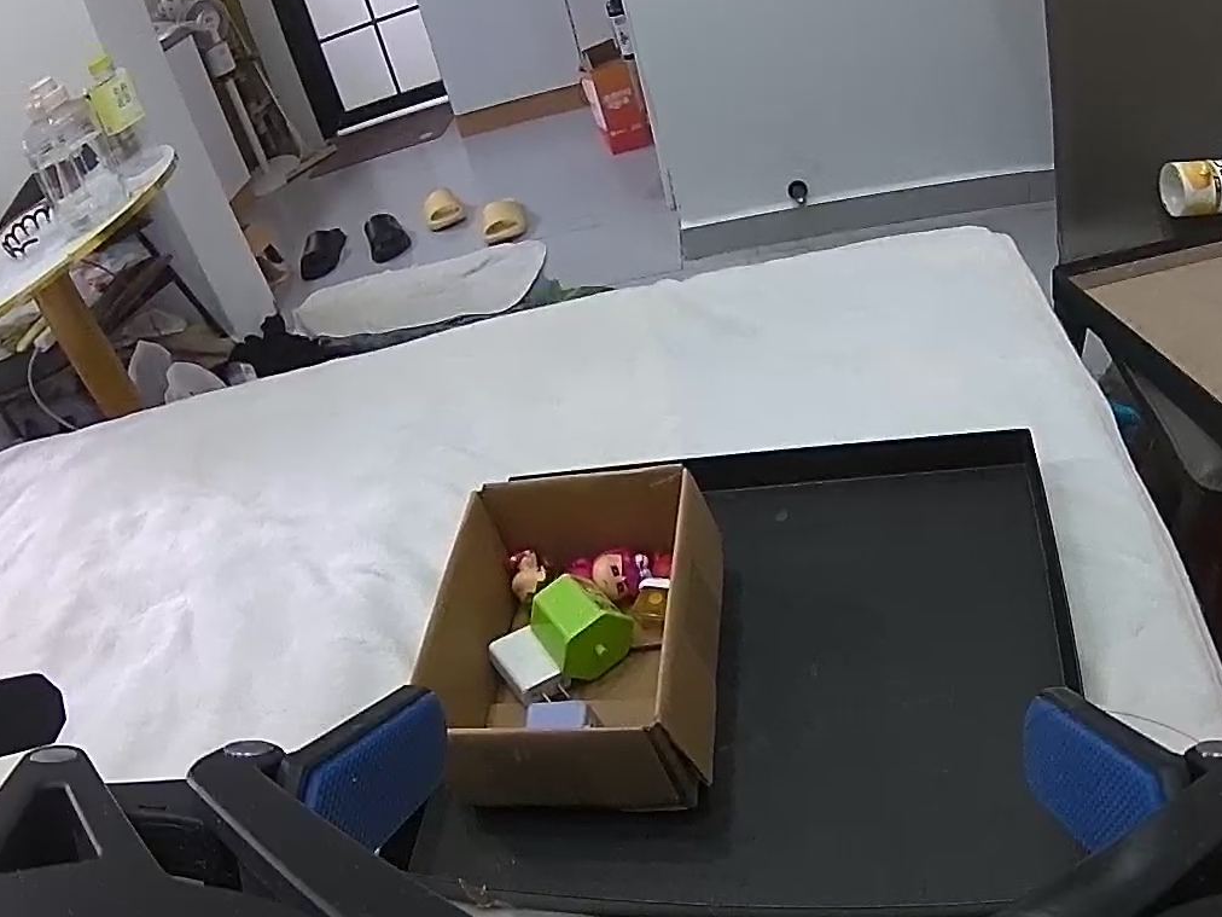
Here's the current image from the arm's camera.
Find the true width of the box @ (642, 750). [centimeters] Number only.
17.3
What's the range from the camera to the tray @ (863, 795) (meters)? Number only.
0.473
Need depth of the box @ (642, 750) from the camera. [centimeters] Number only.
42.9
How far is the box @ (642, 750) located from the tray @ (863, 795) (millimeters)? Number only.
131
